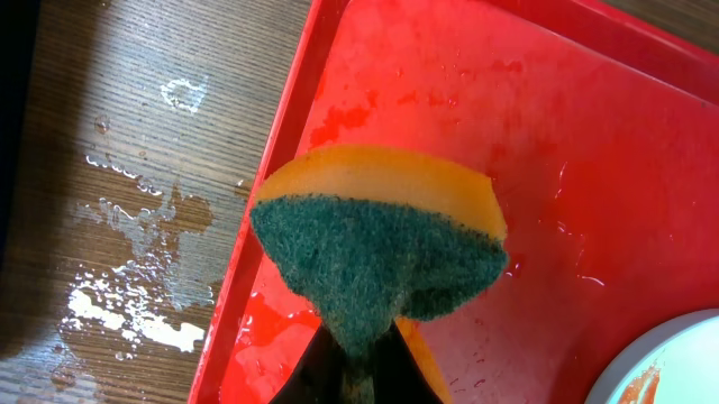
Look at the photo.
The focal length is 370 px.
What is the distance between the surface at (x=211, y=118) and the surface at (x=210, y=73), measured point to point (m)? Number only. 0.021
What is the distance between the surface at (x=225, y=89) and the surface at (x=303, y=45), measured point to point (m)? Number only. 0.046
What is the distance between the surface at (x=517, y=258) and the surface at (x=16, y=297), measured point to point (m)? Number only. 0.266
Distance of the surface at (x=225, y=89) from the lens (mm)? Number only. 179
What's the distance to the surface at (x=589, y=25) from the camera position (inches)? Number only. 7.1
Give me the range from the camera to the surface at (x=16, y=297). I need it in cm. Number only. 18.5
